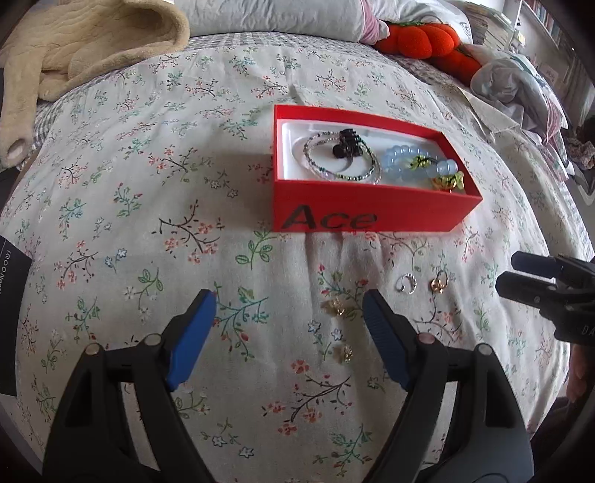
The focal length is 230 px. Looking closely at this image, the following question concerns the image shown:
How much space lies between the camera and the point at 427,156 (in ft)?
0.590

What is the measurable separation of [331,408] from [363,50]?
72.9 centimetres

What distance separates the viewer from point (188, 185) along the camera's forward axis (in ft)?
0.612

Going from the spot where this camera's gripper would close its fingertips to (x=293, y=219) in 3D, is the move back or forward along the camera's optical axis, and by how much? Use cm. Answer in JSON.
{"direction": "forward", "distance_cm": 3.2}

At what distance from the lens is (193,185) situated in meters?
0.187

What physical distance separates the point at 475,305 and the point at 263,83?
40.6 cm

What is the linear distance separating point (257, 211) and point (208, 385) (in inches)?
5.38

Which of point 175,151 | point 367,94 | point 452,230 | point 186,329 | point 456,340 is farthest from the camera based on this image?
point 367,94

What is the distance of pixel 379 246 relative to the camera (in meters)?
0.172

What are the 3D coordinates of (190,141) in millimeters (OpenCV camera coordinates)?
(-108, -103, 224)

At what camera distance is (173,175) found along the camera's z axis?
195 mm

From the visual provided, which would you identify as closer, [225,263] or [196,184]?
[225,263]

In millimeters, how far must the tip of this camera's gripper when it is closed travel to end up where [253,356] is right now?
49

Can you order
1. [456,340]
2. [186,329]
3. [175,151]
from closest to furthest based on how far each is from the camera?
[186,329] < [456,340] < [175,151]

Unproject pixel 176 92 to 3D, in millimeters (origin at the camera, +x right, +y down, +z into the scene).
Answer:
(-190, -243, 303)

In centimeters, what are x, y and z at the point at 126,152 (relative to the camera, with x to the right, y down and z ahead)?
(-18.9, -9.6, 20.9)

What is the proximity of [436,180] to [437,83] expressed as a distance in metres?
0.533

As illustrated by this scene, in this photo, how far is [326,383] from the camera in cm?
12.4

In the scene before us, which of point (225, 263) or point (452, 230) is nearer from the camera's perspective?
point (225, 263)

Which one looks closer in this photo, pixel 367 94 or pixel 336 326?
pixel 336 326

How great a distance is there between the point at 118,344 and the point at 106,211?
4.94 inches

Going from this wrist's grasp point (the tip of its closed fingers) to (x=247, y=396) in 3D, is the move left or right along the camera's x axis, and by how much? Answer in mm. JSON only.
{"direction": "left", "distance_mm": 25}

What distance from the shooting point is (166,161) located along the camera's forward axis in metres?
0.205

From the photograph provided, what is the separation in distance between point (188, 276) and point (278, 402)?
0.347 ft

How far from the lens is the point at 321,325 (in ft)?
0.483

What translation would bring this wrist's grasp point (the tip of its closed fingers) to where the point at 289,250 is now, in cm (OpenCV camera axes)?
(0.1, -2.2, 4.0)

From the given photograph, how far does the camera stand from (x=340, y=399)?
0.388 ft
